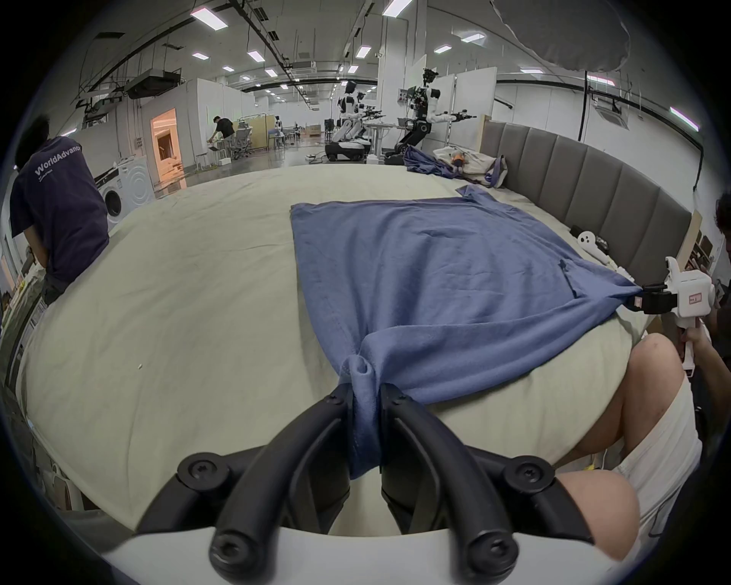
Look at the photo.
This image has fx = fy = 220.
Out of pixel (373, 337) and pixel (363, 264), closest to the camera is pixel (373, 337).
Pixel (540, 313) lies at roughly 7.8 inches from the camera.
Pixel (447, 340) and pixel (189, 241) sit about 18.3 inches from each other.
